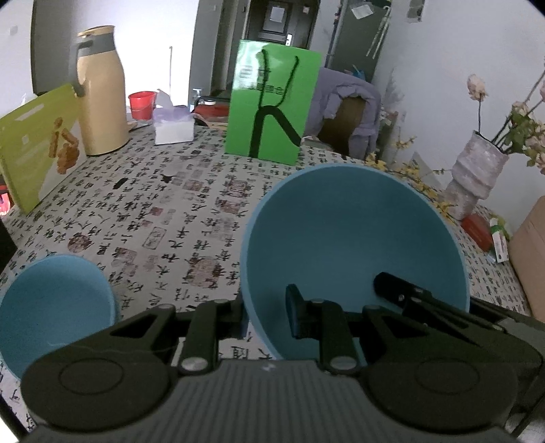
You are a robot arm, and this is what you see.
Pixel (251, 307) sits 0.111 metres from the camera.
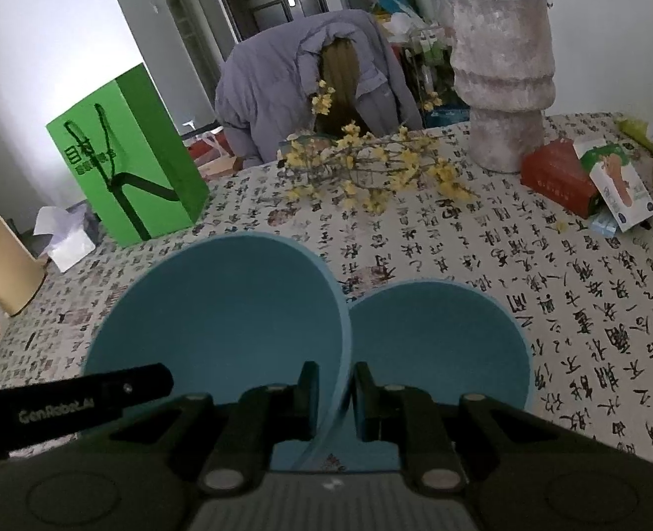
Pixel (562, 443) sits 0.059 metres from the camera.
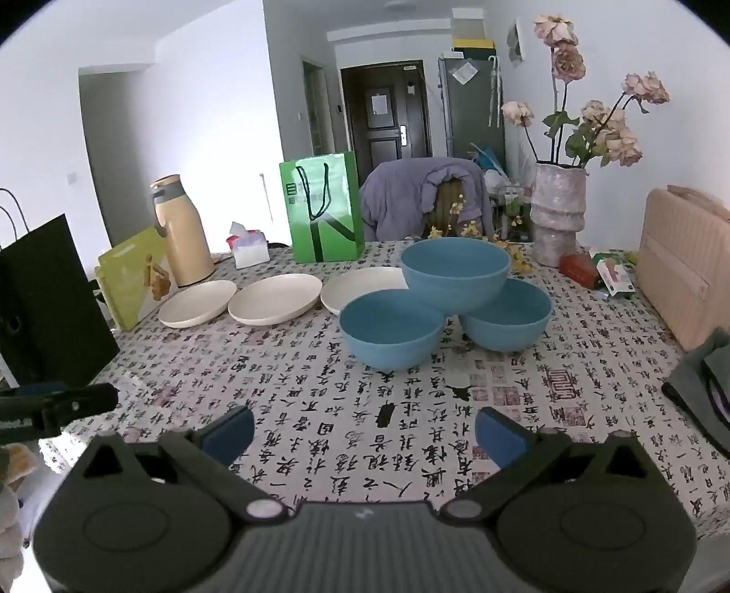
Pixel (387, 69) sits 3.934 metres from the camera.
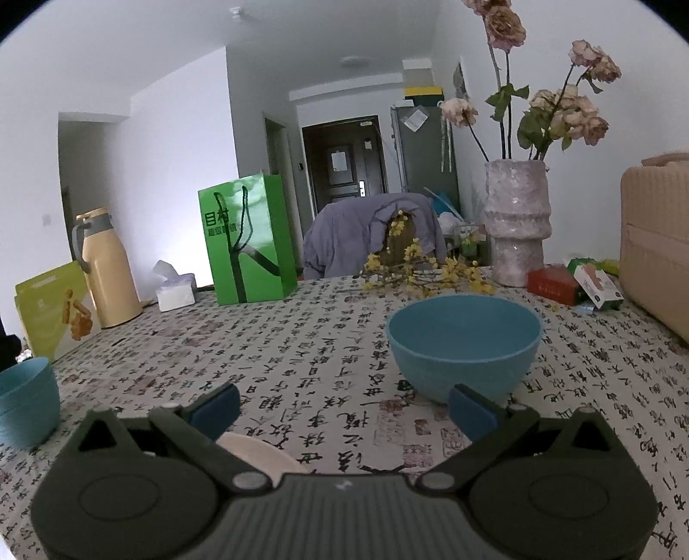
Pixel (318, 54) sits 2.889 metres from the camera.
